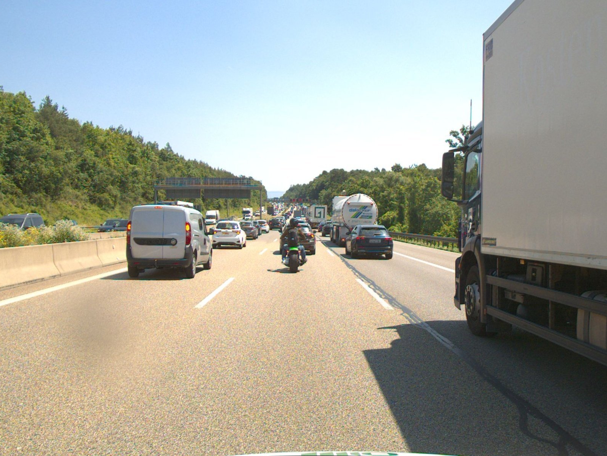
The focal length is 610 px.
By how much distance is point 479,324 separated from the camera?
853cm

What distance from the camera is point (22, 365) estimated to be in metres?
6.61

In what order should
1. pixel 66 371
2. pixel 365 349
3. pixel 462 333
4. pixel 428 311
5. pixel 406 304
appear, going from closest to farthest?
pixel 66 371, pixel 365 349, pixel 462 333, pixel 428 311, pixel 406 304

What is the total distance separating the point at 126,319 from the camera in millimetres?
9646

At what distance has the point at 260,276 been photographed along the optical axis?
17.2 m

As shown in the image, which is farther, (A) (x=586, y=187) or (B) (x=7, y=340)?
(B) (x=7, y=340)

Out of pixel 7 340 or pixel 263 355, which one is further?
pixel 7 340

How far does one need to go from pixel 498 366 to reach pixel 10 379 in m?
4.99

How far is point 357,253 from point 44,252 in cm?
1493

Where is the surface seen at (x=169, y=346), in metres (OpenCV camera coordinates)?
(-1.66, 1.41, 7.66)

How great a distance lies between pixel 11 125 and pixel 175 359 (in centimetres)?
8215

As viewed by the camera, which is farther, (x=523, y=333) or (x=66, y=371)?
(x=523, y=333)

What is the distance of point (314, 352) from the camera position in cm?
723

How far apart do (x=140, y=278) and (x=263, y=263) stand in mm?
7064

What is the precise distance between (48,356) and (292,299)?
5848 mm

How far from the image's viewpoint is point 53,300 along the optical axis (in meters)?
11.9

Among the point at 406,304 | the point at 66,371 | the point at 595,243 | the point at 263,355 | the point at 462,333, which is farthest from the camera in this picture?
the point at 406,304

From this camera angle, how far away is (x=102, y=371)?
6.29 meters

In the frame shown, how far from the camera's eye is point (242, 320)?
960 centimetres

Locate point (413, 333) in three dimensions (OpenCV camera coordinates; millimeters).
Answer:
(1554, 1412, 8636)

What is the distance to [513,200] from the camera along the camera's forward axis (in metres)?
6.95

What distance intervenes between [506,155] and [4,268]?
11033mm

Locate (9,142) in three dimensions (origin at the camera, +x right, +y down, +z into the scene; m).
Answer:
(-37.52, -10.35, 78.97)
